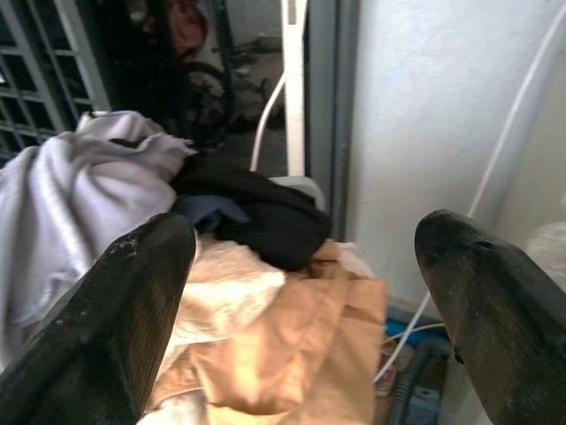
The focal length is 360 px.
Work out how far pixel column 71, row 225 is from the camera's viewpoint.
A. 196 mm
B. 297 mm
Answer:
A
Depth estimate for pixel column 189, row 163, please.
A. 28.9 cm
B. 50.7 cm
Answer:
A
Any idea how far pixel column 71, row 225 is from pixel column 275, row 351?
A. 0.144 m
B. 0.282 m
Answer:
A
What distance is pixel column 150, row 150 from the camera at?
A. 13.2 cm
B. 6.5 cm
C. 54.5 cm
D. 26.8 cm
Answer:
D
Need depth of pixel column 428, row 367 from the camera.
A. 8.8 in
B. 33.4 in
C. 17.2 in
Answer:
B
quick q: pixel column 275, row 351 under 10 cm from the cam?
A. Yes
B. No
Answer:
B
